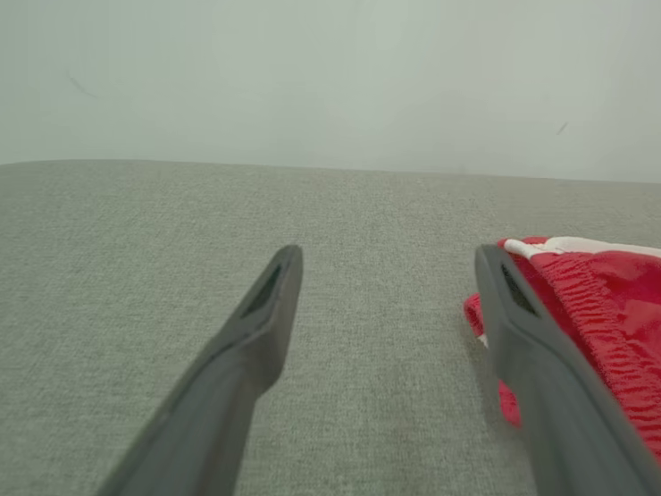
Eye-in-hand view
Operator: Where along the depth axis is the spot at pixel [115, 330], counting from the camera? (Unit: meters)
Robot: 0.214 metres
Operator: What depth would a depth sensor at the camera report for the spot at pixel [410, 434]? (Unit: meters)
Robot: 0.167 metres
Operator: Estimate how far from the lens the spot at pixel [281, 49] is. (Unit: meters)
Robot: 0.465 metres
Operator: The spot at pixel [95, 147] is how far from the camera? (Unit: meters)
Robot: 0.539 metres
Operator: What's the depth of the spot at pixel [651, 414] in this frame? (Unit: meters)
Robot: 0.143 metres
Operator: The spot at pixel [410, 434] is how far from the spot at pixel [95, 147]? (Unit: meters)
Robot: 0.519 metres
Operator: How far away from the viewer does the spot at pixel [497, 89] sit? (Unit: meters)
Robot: 0.475 metres
